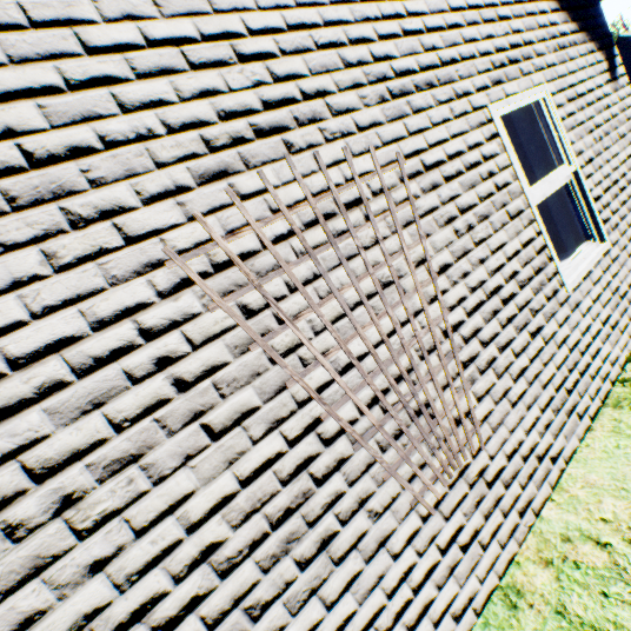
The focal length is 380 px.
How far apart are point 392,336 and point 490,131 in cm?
190

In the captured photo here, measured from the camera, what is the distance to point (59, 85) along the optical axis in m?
1.47

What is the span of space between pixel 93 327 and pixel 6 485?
1.79ft

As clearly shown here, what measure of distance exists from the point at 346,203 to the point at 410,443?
1.33 metres

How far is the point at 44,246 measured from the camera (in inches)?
53.4

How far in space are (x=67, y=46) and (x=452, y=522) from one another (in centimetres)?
280

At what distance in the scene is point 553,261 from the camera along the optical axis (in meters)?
2.98

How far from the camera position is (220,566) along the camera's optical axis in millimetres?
1431

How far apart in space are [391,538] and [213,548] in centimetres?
89

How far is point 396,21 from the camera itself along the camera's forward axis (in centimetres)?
249

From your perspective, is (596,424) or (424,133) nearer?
(424,133)

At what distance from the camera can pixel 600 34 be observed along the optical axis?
422cm

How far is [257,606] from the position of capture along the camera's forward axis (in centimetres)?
147

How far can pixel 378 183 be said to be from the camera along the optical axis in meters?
2.18

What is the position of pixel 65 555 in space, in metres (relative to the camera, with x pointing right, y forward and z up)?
(-0.81, 1.22, -0.78)

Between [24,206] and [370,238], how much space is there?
149cm

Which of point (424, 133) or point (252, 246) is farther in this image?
point (424, 133)

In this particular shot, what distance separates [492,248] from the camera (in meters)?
2.61

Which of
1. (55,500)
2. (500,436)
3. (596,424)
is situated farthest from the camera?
(596,424)

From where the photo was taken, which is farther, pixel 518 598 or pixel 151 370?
pixel 518 598

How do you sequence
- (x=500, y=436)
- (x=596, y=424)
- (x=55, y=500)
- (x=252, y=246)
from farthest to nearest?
(x=596, y=424)
(x=500, y=436)
(x=252, y=246)
(x=55, y=500)

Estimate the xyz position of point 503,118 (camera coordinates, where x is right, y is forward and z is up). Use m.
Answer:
(1.77, 3.57, 1.85)

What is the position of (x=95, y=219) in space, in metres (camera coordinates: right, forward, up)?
(-0.81, 1.45, 0.35)
